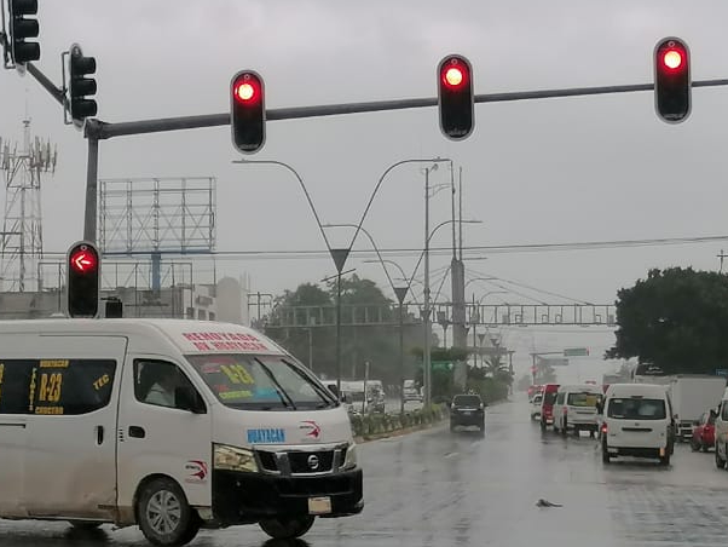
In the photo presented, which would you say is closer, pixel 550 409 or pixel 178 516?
pixel 178 516

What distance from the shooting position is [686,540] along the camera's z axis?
19.7 m

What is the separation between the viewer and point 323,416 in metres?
18.6

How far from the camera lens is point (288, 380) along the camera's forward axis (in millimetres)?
19327

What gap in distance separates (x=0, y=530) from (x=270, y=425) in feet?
15.0

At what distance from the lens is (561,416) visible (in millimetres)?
69904

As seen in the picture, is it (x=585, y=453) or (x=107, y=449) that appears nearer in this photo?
(x=107, y=449)

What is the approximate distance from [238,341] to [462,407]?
58.1 m

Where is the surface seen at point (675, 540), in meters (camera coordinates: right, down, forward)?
(3.47, 2.96, 19.63)

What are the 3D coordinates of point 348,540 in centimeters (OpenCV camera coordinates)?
(-17, 293, 1940)

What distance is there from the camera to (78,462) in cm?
1874

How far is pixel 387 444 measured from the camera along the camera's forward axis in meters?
58.7

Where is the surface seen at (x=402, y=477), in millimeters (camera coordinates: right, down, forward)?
(744, 3977, 34387)

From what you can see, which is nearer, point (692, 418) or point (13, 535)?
point (13, 535)

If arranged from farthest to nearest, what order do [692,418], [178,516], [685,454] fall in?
[692,418]
[685,454]
[178,516]

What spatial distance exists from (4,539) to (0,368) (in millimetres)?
1892

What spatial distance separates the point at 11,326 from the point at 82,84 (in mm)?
4026

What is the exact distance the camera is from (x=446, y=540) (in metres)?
19.6

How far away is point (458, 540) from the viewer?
19.6m

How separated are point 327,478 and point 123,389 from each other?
7.82 ft

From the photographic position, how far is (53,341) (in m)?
19.3

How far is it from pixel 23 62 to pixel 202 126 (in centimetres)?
392

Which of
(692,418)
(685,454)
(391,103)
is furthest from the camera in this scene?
(692,418)
